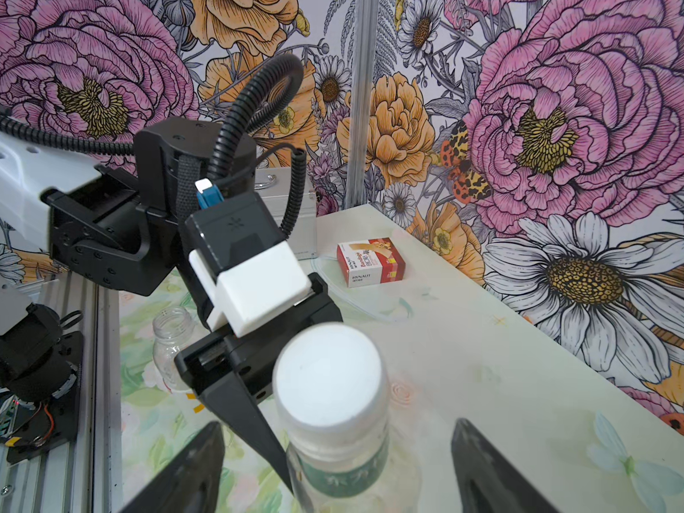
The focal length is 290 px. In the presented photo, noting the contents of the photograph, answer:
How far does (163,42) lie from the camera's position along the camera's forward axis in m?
0.556

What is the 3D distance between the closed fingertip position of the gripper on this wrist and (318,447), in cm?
1.1

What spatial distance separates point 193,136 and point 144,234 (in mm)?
76

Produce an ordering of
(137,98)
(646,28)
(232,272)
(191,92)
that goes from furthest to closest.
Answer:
(191,92)
(137,98)
(646,28)
(232,272)

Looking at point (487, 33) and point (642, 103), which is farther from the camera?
point (487, 33)

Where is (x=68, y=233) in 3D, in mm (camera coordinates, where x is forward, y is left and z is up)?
(205, 198, 15)

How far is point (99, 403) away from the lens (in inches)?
16.56

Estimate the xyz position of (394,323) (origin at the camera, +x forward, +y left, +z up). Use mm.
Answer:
(561, -103, -124)

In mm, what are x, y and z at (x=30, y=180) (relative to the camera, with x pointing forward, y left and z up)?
(195, 214, 48)

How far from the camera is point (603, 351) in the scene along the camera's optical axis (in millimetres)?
492

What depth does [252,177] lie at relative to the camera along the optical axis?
0.187 metres

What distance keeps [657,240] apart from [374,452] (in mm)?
529

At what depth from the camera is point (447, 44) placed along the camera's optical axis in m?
0.590

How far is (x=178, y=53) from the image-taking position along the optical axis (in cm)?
57.5

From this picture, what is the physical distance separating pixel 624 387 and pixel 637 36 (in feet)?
1.585

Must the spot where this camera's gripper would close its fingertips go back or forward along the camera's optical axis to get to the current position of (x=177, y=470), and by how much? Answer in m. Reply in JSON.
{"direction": "back", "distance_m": 0.024}

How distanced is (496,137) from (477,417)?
46.0cm

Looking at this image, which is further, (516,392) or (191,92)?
(191,92)

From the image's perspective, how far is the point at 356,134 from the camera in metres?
0.855

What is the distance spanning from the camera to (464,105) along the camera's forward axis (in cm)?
58.9

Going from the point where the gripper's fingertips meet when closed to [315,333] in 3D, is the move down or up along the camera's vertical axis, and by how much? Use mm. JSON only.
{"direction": "up", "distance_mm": 28}

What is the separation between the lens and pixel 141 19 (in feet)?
1.732

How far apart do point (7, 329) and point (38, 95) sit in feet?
1.323

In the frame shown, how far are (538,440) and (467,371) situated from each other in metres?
0.123

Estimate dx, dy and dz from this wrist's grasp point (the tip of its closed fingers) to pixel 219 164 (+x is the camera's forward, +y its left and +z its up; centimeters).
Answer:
(4.6, 5.9, 9.5)

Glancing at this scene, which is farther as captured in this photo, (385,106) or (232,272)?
(385,106)

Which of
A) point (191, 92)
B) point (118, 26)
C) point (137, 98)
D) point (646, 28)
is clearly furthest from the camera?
point (191, 92)
